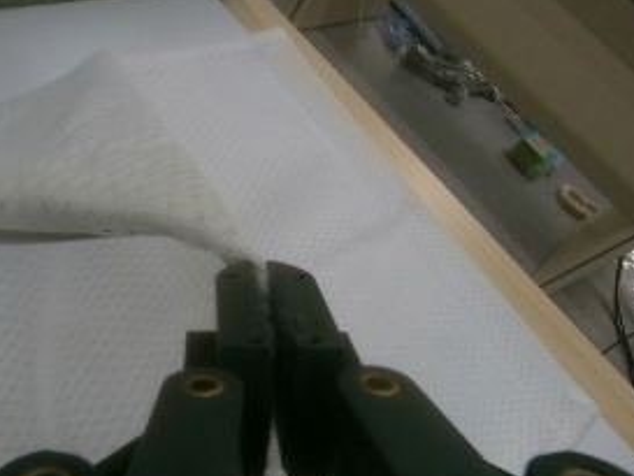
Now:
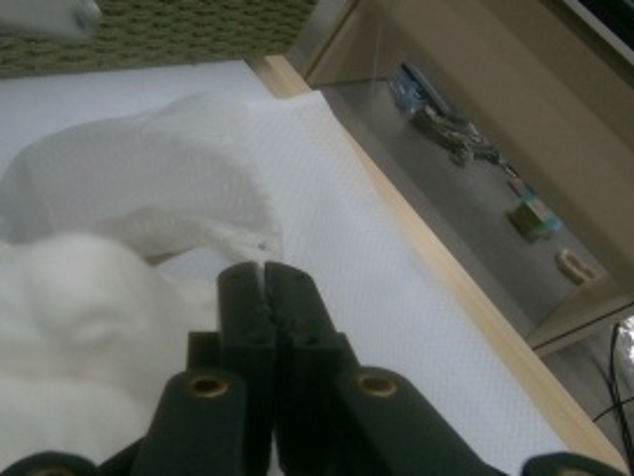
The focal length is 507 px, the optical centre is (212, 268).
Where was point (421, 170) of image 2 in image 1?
[415, 113]
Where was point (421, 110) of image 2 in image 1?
[412, 49]
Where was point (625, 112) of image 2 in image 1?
[630, 32]
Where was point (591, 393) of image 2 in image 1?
[595, 328]
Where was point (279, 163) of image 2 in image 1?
[254, 101]
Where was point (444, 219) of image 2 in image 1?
[441, 162]
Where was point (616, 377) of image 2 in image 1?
[621, 311]
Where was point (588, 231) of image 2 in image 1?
[591, 163]
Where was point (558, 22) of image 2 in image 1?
out of view
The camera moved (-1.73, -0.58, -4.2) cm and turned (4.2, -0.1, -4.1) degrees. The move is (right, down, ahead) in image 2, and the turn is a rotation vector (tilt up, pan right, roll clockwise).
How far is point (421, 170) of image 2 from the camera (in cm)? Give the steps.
Match in image 1: (415, 113)
Lens distortion: small
Corrected for the turn = (415, 113) rotated by (-4.2, 0.1, 4.1) degrees = (421, 167)
Shift in y = 167 − 170 = -3 px, too small to triangulate
Depth ≈ 203.5 cm
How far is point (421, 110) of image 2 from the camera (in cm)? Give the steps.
Match in image 1: (412, 49)
Lens distortion: small
Corrected for the turn = (412, 49) rotated by (-4.2, 0.1, 4.1) degrees = (421, 106)
Shift in y = 106 − 110 = -4 px, too small to triangulate
Depth ≈ 216.3 cm
